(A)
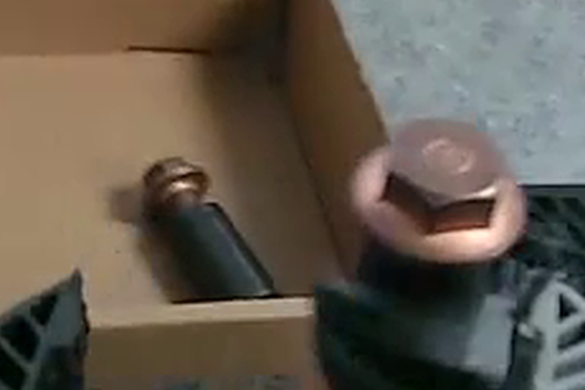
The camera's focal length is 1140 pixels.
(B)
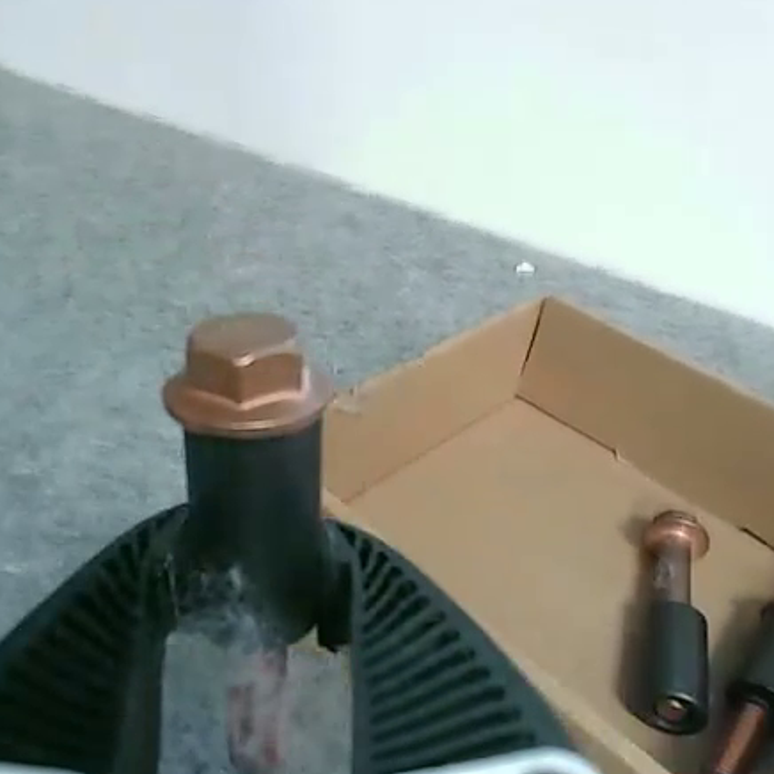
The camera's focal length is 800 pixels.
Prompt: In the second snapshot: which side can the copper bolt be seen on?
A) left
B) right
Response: A

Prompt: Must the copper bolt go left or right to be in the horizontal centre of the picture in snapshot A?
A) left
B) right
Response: A

